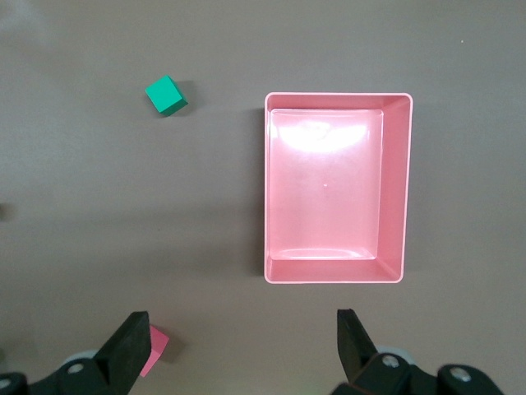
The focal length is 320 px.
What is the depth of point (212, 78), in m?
0.60
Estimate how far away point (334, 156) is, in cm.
62.3
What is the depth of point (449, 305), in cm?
66.3
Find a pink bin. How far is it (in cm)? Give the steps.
Location: (395, 189)
Edge pixels: (337, 283), (338, 94)
Size in the image = √((338 − 337)² + (283 − 94)²) = 189 px
Physical size ≈ 32.8 cm
Distance from the camera = focal length × physical size ÷ size in the image = 320 × 32.8 ÷ 189 = 55.5 cm
